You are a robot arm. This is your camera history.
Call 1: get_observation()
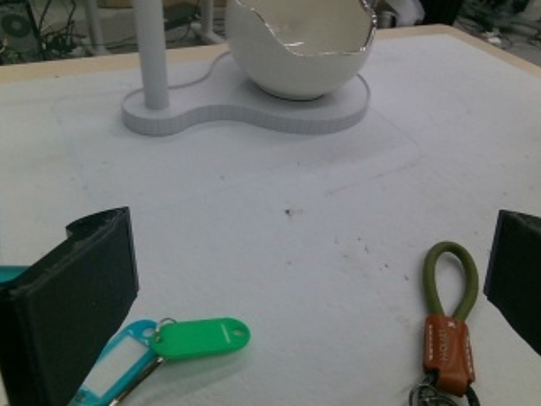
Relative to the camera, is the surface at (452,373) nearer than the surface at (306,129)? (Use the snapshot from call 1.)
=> Yes.
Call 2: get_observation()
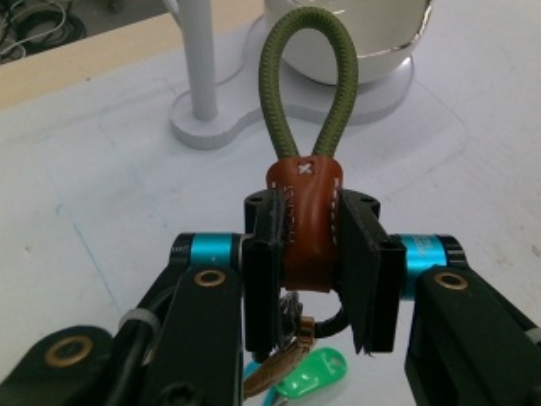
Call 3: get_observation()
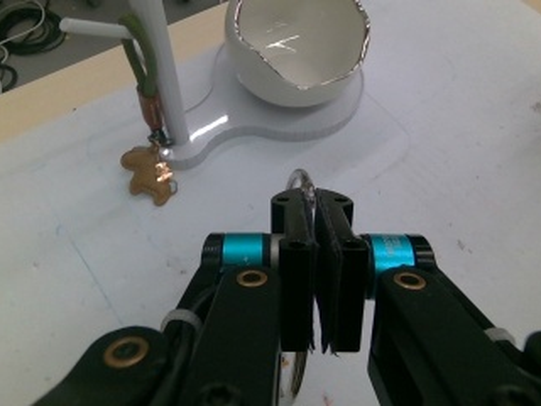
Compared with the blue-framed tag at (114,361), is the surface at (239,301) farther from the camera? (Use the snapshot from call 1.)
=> Yes.
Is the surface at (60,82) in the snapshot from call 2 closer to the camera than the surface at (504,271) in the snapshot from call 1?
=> No.
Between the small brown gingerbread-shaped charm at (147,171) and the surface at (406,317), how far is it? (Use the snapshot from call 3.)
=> 30.9 cm.
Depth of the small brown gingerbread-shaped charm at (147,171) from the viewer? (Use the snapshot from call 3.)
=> 33.5 cm.
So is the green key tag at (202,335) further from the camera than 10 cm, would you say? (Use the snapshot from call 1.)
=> Yes.
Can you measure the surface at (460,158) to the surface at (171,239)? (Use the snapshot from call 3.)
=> 30.6 cm.
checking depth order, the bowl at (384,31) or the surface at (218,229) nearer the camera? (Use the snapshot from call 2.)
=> The surface at (218,229).
